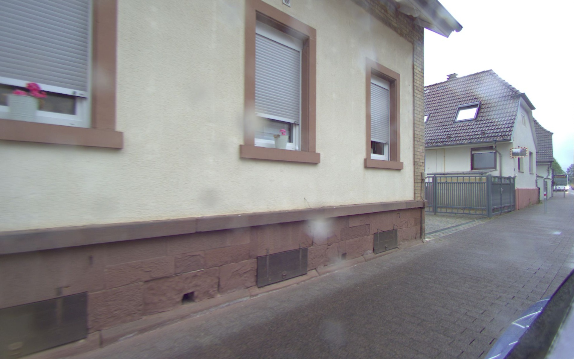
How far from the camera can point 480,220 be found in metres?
10.8

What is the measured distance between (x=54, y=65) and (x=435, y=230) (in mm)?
9115

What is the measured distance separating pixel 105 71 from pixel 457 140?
18226 millimetres

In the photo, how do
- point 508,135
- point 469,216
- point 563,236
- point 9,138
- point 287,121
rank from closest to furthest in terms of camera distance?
point 9,138 < point 287,121 < point 563,236 < point 469,216 < point 508,135

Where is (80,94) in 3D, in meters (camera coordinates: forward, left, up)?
(2.77, 1.89, 0.73)

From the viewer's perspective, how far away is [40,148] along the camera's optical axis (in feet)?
8.02

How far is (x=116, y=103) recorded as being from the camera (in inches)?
110

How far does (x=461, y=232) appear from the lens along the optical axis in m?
8.44

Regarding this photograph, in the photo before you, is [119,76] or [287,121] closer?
[119,76]

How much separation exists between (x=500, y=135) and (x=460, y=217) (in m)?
6.33

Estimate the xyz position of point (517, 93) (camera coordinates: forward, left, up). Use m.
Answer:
(16.48, -13.04, 4.40)

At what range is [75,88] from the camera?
2723 millimetres

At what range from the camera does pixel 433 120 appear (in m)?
19.6

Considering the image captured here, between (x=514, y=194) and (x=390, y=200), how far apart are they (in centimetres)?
1225

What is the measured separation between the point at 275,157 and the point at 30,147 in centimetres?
254

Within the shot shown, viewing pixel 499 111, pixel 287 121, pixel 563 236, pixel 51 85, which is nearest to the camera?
pixel 51 85

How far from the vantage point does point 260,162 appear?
396 centimetres

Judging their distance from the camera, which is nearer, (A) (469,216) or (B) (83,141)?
(B) (83,141)

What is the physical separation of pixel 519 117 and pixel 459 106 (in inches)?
144

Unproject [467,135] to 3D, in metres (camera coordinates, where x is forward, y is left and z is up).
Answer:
(16.68, -10.34, 2.21)

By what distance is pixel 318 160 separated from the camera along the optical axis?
4.65 metres

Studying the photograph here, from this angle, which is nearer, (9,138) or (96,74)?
(9,138)

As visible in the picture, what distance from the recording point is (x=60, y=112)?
2716 mm
